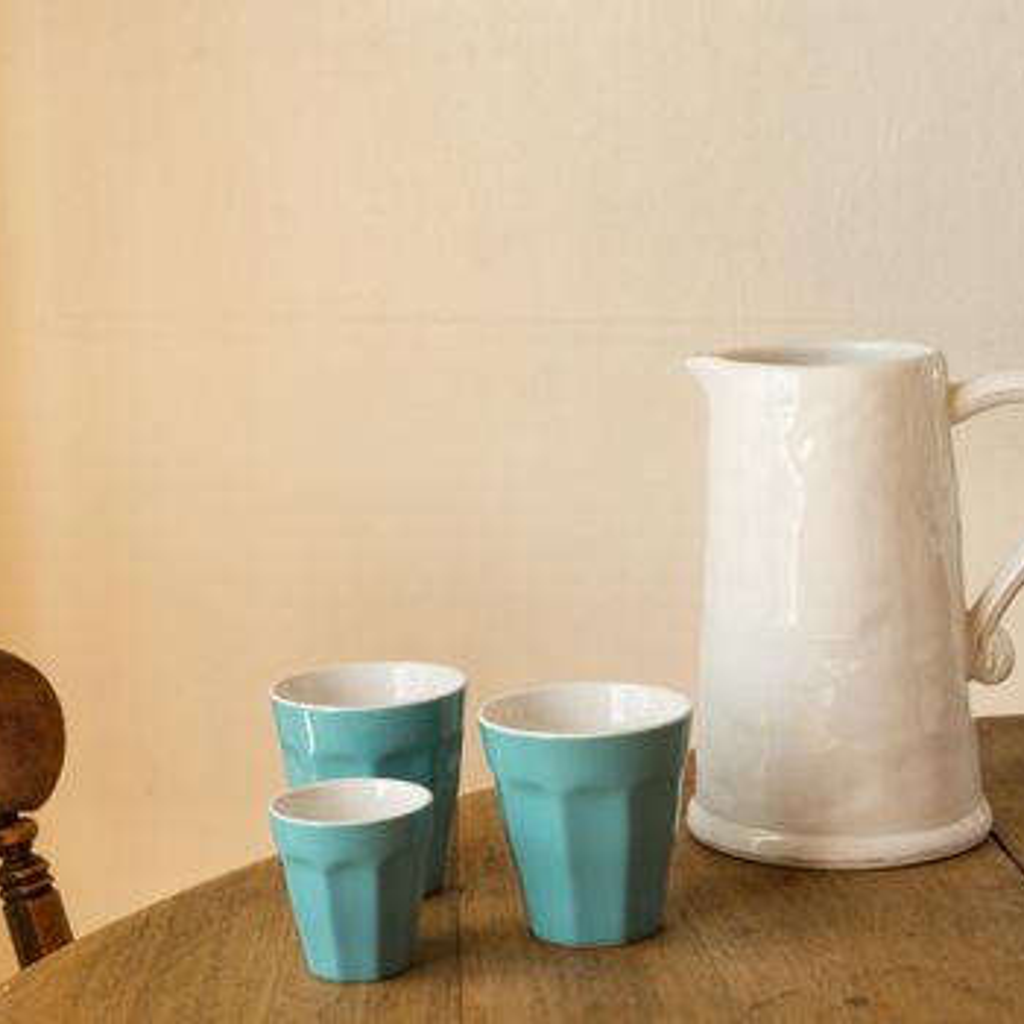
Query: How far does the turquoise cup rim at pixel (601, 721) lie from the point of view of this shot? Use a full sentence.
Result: Relative to the camera, the turquoise cup rim at pixel (601, 721) sits at a depth of 1.37 m.
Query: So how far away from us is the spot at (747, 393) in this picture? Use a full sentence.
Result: Relative to the camera, the spot at (747, 393) sits at a depth of 1.41 m.
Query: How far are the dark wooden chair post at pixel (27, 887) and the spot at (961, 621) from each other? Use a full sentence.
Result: Measured point to point, the dark wooden chair post at pixel (27, 887) and the spot at (961, 621) are 0.46 m apart.
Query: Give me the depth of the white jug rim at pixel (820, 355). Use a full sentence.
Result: The white jug rim at pixel (820, 355) has a depth from the camera of 1.48 m.
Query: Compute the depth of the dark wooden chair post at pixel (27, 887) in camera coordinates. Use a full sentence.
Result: From the viewpoint of this photo, the dark wooden chair post at pixel (27, 887) is 1.44 m away.
